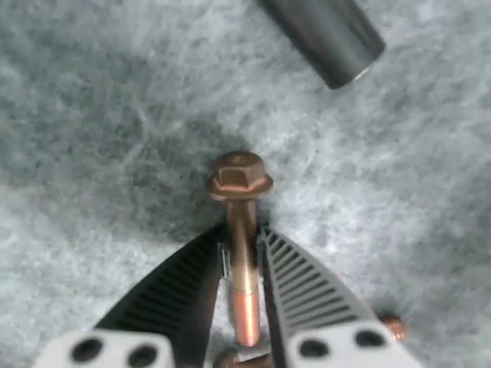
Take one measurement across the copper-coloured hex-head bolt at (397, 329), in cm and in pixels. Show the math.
Actual size: about 1.0 cm
Edges: (388, 316), (404, 337)
Size in pixels = sqrt((404 - 388)^2 + (337 - 316)^2) = 26 px
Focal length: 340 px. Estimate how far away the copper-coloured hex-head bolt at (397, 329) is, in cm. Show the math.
Distance from the camera = focal length * actual size / size in pixels = 340 * 1.0 / 26 = 13.1 cm
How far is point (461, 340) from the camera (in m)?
0.133
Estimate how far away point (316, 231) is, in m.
0.116
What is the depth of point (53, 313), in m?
0.128
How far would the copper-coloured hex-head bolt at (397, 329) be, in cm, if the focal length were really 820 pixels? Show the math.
Distance from the camera = focal length * actual size / size in pixels = 820 * 1.0 / 26 = 31.5 cm
